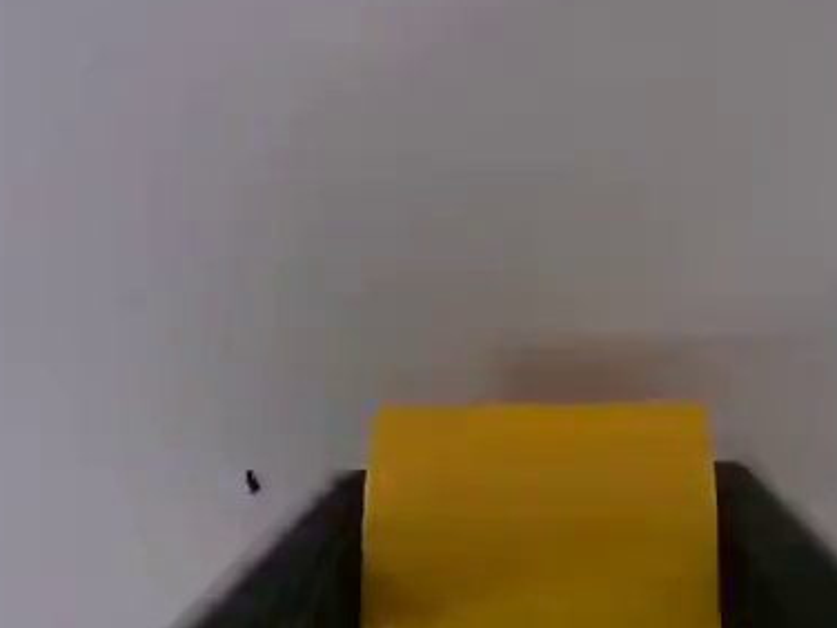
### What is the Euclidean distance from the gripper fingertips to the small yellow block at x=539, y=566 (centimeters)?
Approximately 2.0cm.

